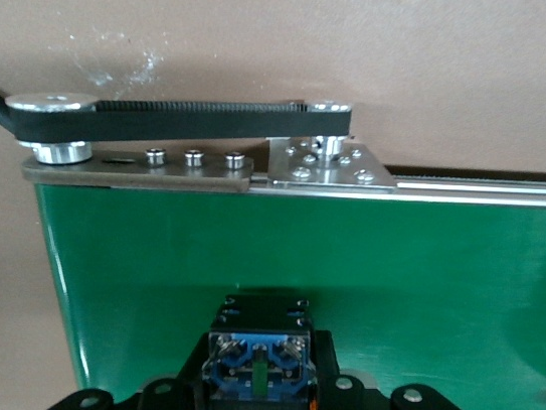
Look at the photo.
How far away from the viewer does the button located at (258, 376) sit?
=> 12.7 centimeters
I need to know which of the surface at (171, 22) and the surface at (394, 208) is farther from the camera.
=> the surface at (171, 22)
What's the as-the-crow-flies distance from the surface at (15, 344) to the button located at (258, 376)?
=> 20.7 centimeters
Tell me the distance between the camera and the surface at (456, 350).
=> 17.0 centimeters
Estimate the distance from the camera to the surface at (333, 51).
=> 18.7 centimeters
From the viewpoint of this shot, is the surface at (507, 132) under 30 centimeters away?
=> yes
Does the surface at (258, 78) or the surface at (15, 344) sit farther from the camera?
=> the surface at (15, 344)
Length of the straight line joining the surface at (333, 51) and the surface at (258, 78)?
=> 3.8 centimeters
